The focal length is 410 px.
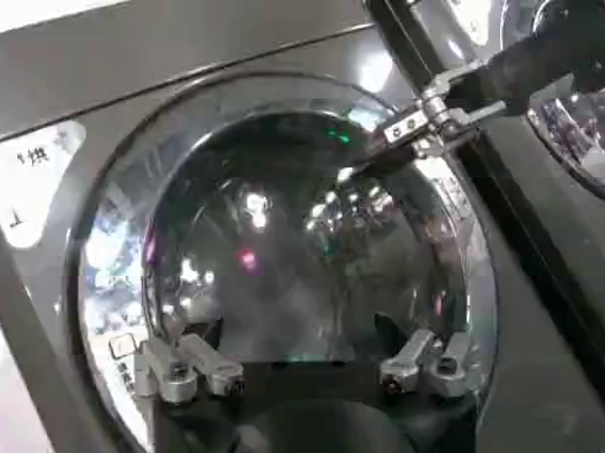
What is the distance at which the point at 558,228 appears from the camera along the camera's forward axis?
0.666 m

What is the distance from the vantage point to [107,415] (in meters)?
0.400

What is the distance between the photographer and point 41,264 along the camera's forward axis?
0.411 meters

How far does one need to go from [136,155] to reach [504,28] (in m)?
0.752

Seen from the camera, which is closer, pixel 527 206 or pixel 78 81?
pixel 78 81

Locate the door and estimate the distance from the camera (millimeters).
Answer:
(284, 246), 510 millimeters

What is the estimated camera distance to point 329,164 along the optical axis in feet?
1.766

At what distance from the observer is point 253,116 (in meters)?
0.493

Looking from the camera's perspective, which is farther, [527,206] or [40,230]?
[527,206]

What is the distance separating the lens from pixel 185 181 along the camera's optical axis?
0.471 m

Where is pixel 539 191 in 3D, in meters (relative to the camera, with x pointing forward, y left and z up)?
(0.676, -0.382, 0.057)

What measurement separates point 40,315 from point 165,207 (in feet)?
0.561

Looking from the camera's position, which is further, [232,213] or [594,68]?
[232,213]

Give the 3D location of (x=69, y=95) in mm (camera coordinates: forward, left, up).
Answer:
(456, 271, 153)

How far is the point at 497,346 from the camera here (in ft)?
1.767

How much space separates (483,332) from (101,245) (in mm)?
476

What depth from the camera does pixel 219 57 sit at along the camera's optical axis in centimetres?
53.8

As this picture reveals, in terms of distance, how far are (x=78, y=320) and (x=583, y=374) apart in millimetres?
688
